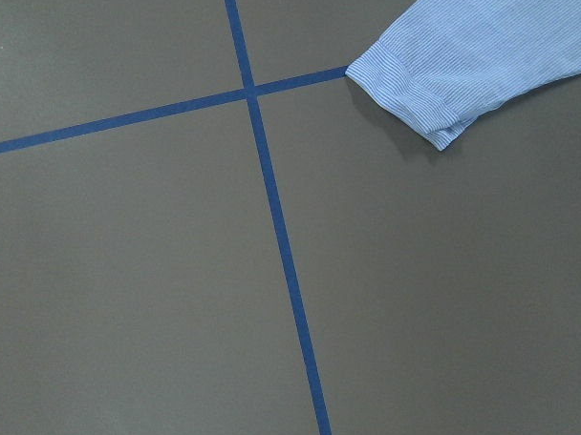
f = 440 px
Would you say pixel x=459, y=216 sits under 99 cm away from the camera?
yes
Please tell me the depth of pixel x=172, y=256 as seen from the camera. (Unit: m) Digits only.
0.398
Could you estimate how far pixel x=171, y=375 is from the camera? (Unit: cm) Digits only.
39.3
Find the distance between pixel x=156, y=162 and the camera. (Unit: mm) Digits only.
402
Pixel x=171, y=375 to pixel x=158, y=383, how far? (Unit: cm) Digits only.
1.4
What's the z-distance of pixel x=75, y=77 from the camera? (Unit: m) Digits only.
0.405
